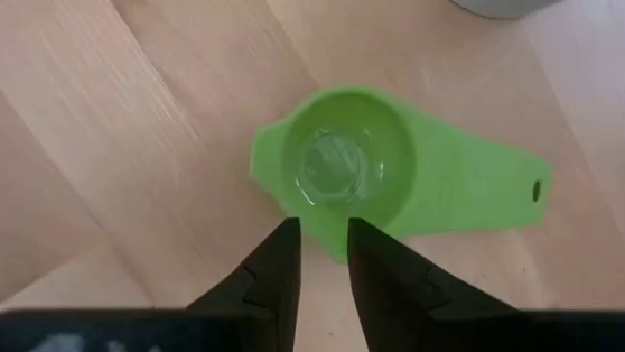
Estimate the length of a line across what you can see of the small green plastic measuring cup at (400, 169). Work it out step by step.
Real span ≈ 4.7 cm
Endpoints: (386, 99), (413, 234)
Apparent span = √((413 − 386)² + (234 − 99)²) = 138 px
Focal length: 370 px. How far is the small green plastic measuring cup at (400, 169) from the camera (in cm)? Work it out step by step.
Distance from the camera = focal length × real span / apparent span = 370 × 4.7 / 138 = 12.6 cm
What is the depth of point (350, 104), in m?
0.122
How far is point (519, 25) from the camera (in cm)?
15.8
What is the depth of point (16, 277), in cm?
12.0
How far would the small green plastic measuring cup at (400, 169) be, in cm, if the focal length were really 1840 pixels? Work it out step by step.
Distance from the camera = focal length × real span / apparent span = 1840 × 4.7 / 138 = 62.7 cm
